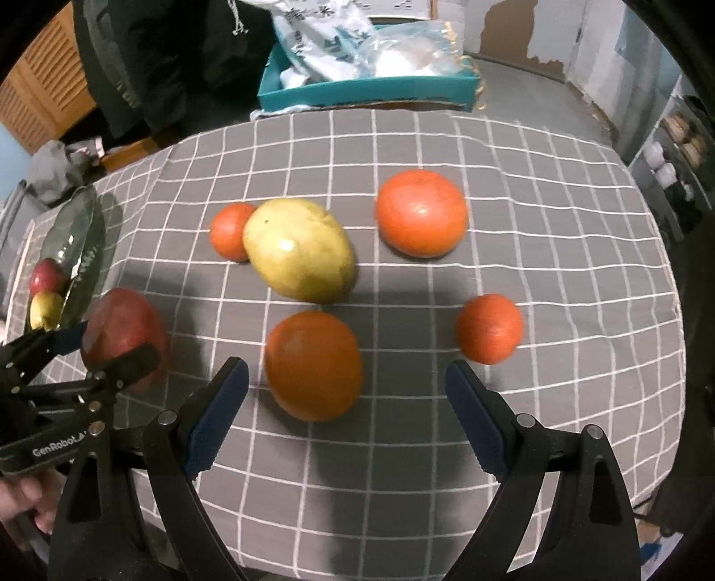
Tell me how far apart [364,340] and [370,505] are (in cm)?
11.4

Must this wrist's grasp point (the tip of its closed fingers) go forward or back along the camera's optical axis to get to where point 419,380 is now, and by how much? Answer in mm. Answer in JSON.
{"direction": "forward", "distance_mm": 44}

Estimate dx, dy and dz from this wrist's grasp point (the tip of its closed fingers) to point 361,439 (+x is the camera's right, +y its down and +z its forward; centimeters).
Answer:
(0.9, 6.0, 2.9)

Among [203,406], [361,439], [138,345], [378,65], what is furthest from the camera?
[378,65]

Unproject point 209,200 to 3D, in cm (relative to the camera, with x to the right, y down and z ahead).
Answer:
(-13.4, -8.7, 23.9)

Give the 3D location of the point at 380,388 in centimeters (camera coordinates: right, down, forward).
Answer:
(2.3, 6.6, 17.4)

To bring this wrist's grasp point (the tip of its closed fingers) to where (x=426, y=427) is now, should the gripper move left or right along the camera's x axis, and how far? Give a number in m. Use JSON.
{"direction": "right", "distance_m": 0.051}

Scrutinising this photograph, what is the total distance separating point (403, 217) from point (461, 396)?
11.2 cm

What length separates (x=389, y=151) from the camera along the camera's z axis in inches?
9.02

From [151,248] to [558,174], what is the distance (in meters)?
0.419

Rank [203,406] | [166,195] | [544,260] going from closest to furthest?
[203,406] → [544,260] → [166,195]

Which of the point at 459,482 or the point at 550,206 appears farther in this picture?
the point at 550,206

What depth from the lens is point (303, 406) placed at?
0.419ft

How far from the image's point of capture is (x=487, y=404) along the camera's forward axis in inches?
3.01

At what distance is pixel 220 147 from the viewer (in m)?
0.253

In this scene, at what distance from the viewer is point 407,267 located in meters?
0.206

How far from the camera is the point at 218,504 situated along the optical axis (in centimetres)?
13.4

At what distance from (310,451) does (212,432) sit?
105 mm

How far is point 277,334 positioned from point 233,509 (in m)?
0.134

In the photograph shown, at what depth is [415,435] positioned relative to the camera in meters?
0.155

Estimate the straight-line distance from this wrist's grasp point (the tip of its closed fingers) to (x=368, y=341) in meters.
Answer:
0.061

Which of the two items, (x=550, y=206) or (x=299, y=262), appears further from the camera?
(x=550, y=206)

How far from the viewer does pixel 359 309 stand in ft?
0.648

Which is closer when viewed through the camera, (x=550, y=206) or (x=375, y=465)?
(x=375, y=465)

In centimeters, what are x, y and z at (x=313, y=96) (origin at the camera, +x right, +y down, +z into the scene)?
(-4.8, -28.8, 33.9)

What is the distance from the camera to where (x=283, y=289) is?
0.165 meters

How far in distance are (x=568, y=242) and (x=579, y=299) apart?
0.055 meters
